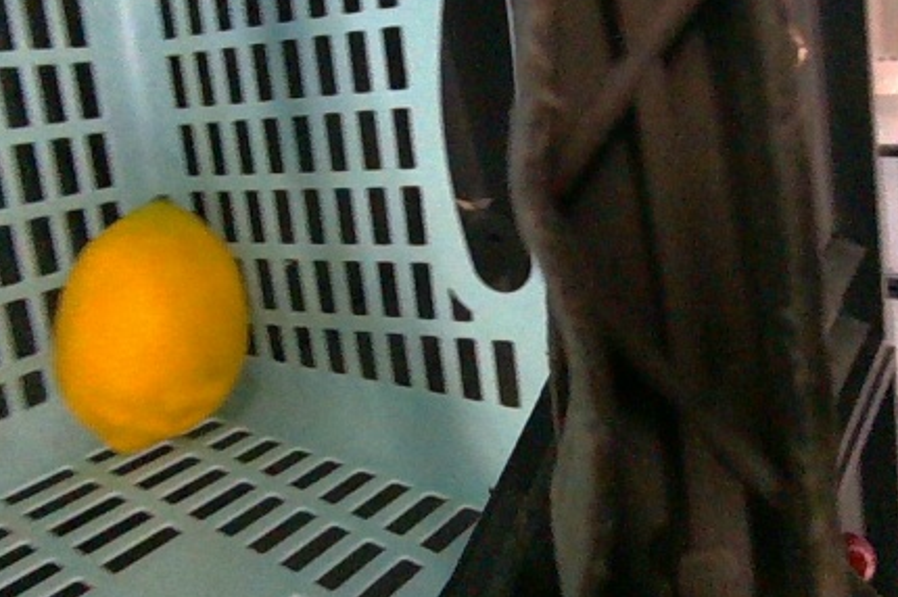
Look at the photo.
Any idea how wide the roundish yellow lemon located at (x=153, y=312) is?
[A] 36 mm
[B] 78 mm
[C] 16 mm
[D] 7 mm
[B]
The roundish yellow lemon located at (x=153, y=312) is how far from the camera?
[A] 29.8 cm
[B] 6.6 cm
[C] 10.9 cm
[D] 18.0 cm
[A]
